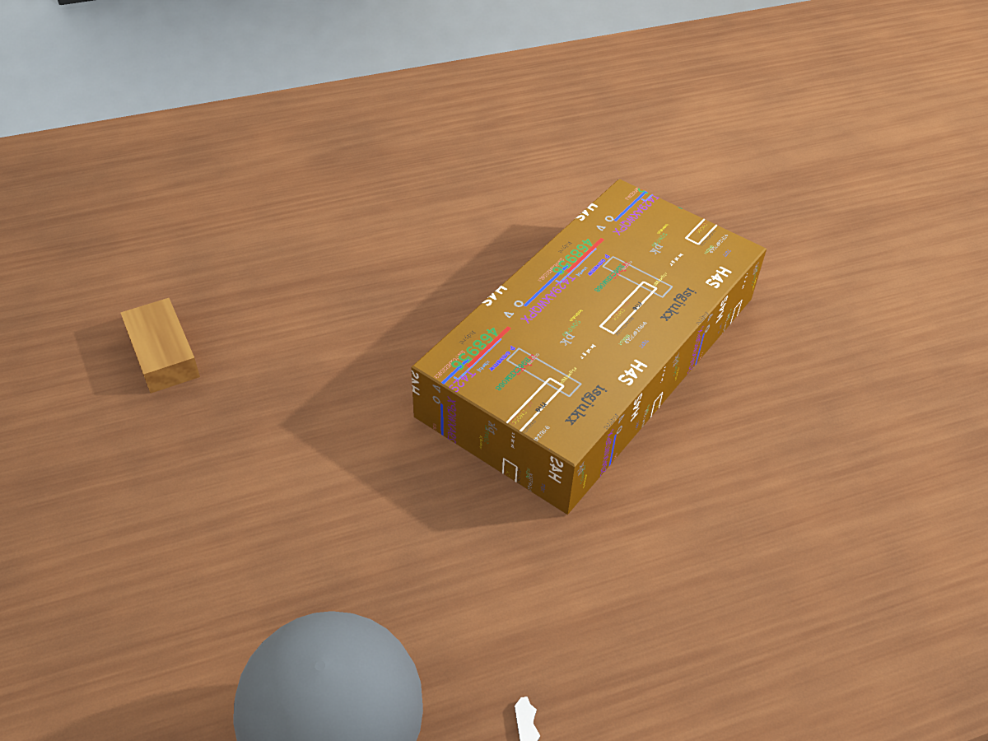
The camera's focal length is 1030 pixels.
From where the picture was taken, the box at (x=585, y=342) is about 48 centimetres away.
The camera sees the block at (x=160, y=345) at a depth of 50 centimetres.
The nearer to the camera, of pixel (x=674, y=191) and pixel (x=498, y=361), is pixel (x=498, y=361).
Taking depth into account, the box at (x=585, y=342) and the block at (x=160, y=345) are 21 centimetres apart.
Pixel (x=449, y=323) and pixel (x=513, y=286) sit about 5 centimetres from each other.
